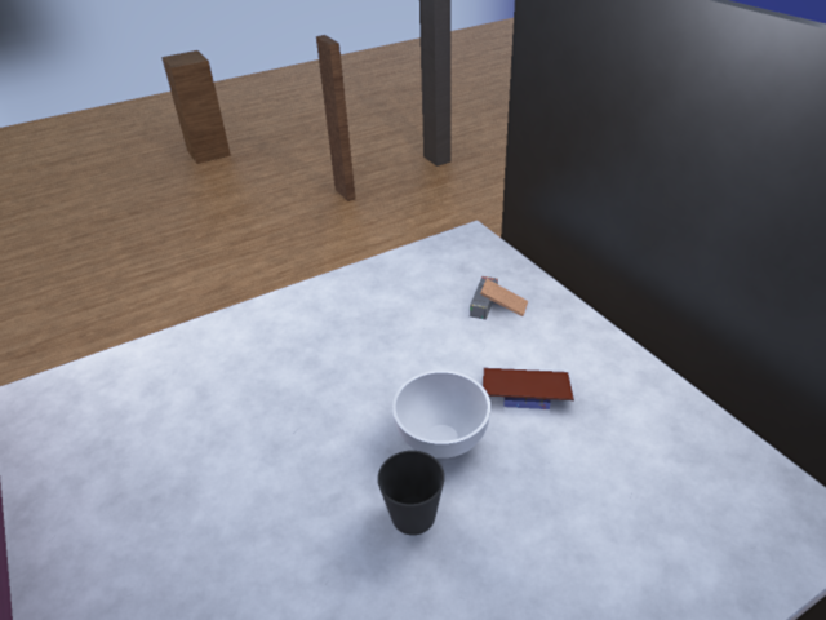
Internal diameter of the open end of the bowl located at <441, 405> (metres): 0.141 m
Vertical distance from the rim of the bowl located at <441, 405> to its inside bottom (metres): 0.076 m
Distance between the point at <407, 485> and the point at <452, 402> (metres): 0.177 m
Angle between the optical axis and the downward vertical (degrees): 51°
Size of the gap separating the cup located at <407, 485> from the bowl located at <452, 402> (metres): 0.029 m
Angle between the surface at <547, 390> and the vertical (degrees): 75°
